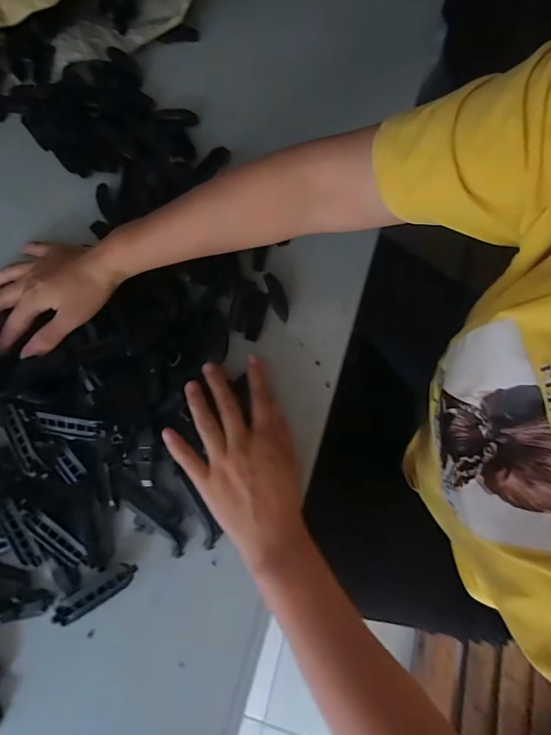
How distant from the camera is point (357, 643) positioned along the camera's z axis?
0.330 metres

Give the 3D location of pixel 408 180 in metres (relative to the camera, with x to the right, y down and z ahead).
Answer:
(0.080, -0.117, 0.223)

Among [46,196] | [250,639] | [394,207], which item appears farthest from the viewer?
[250,639]

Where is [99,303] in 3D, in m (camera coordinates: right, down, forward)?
(-0.159, -0.067, 0.358)

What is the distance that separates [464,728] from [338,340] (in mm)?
542

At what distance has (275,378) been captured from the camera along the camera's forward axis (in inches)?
15.79

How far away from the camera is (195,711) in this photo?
408mm

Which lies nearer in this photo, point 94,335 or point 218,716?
point 94,335

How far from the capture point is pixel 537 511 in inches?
9.47

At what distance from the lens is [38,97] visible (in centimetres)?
42.1

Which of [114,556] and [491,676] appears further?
[491,676]

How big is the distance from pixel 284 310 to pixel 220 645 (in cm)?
33.2

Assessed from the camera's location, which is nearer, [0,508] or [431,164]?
[431,164]

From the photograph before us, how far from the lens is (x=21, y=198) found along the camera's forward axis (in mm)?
421

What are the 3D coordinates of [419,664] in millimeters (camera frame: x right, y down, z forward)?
(195, 378, 630)

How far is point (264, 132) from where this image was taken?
455mm

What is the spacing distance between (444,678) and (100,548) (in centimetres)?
50.6

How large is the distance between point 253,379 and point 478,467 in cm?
19.2

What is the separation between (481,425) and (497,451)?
0.73 inches

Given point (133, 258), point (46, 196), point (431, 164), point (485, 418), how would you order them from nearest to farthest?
point (431, 164) < point (485, 418) < point (133, 258) < point (46, 196)

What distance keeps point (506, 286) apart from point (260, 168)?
201mm

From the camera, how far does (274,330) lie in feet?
1.338

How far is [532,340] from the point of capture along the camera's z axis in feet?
0.775
